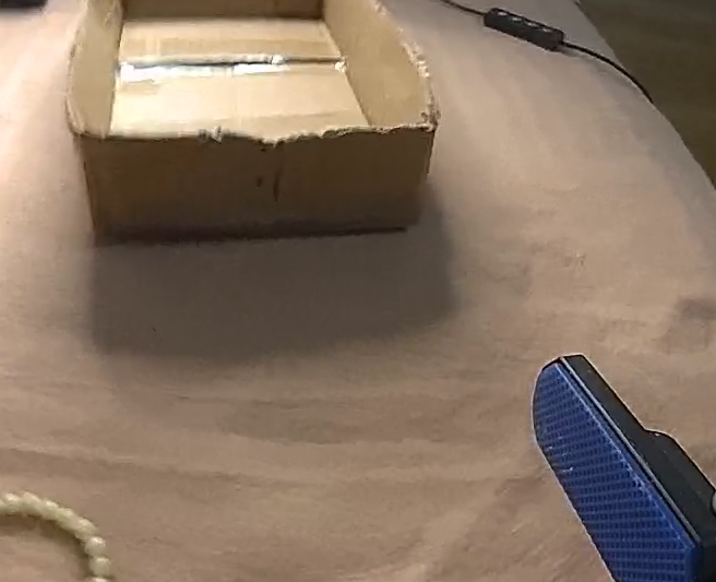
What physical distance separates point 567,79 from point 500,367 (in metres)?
0.290

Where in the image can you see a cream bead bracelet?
(26, 571)

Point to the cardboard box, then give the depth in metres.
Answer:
(255, 140), 0.270 metres

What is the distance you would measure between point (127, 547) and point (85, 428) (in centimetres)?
5.3

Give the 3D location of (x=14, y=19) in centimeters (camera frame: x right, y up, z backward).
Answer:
(-27.4, 21.3, -45.7)

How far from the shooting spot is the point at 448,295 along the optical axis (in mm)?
318

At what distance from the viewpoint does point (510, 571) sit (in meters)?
0.231

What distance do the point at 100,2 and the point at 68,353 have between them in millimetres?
258

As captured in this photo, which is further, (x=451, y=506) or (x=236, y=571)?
(x=451, y=506)

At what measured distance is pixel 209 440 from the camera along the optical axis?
0.251 meters

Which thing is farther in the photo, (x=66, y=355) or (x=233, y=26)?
(x=233, y=26)

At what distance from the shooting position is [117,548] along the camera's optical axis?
0.215 m

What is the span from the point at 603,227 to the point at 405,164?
13.8 centimetres

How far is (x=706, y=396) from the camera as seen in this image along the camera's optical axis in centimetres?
29.4

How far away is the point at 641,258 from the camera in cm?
35.5

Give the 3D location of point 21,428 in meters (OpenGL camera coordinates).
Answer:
(-0.128, -0.059, -0.237)

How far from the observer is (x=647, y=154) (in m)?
0.427

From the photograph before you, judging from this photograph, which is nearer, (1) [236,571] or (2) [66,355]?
(1) [236,571]

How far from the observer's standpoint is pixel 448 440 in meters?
0.266
